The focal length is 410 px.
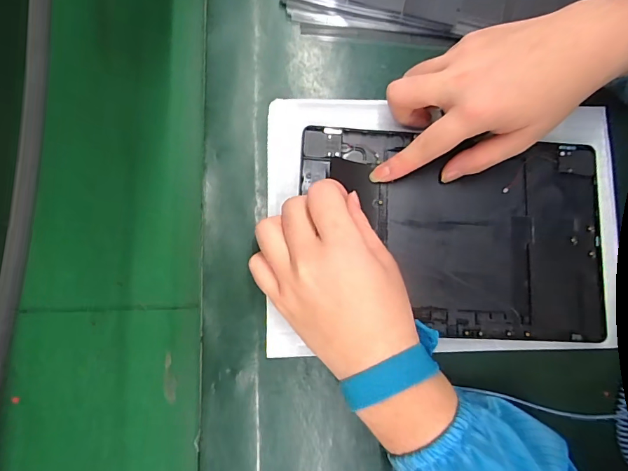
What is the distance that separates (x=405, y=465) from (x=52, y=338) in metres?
0.26

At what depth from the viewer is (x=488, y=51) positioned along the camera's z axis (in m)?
0.28

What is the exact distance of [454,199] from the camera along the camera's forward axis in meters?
0.32

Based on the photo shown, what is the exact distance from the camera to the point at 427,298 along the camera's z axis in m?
0.31

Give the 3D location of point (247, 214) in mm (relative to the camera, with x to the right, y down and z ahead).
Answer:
(-50, -16, 306)

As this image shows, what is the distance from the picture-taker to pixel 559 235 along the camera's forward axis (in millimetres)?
323

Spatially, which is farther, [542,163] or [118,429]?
[542,163]

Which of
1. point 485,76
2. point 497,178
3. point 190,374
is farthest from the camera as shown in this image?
point 497,178

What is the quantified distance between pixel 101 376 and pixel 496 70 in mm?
342

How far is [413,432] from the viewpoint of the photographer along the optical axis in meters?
0.24

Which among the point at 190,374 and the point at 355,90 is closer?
the point at 190,374

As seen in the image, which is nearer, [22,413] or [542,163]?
[22,413]

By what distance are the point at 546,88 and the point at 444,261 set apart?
0.13m

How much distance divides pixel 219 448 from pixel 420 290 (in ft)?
0.59

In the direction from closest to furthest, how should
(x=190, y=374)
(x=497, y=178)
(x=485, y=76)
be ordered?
(x=485, y=76) < (x=190, y=374) < (x=497, y=178)

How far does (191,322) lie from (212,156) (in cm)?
12.4

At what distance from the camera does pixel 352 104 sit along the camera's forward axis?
324 millimetres

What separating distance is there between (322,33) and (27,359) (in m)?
0.33

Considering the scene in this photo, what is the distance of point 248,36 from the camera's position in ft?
1.07

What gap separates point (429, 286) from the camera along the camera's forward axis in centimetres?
30.9

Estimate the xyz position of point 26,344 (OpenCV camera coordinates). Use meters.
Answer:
(-0.205, 0.078, 0.294)

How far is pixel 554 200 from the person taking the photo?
326 mm

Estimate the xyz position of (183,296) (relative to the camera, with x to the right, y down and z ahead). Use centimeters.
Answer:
(-9.6, 4.4, 30.2)
